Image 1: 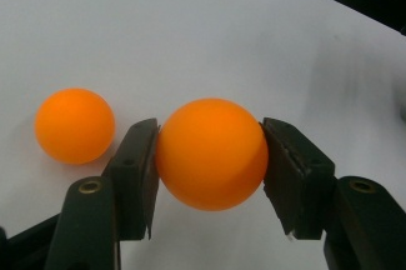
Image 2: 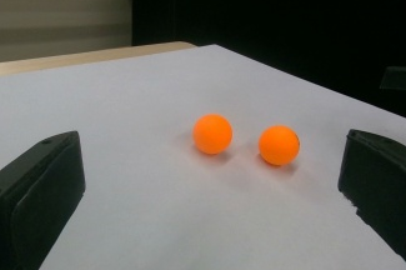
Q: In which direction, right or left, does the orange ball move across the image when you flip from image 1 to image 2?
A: right
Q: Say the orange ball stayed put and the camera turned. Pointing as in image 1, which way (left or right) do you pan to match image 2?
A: left
